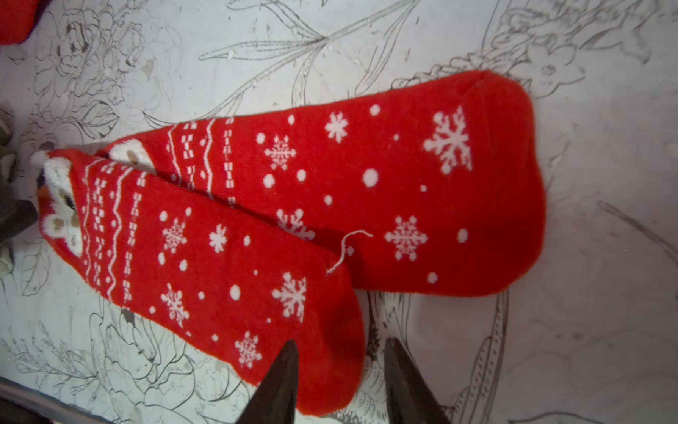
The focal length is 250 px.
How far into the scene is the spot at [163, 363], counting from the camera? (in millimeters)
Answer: 163 mm or so.
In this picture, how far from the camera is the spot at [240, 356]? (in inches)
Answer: Depth: 5.1 in.
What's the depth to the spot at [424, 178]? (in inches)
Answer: It's about 4.1 in away.
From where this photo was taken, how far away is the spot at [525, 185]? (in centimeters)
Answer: Around 9.2 cm.
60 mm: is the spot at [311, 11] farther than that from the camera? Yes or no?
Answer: Yes
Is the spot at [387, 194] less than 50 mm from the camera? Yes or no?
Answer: No
